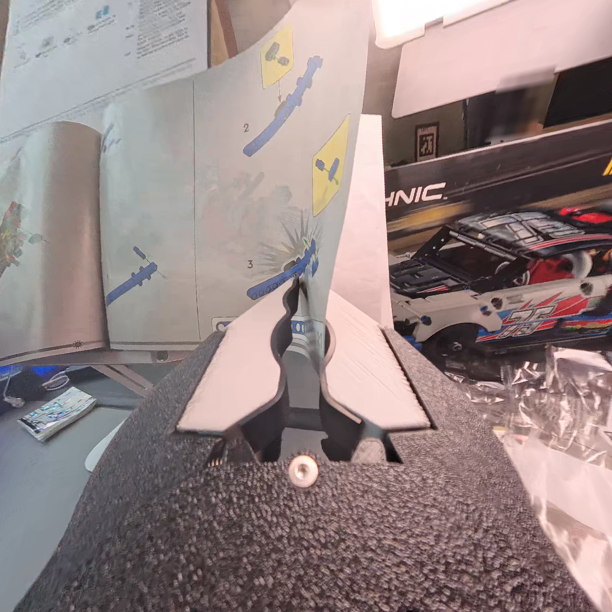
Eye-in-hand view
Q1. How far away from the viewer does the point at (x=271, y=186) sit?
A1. 17.0 cm.

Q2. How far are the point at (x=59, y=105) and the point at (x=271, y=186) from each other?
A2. 27.6 cm.

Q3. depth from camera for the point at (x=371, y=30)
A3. 23.4 cm.

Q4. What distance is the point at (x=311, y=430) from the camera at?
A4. 30.7 cm.

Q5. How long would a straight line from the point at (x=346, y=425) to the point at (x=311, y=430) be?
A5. 26.5 cm.

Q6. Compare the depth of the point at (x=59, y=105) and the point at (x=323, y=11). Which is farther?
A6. The point at (x=59, y=105).

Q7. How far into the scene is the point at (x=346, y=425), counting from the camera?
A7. 6.9 cm.

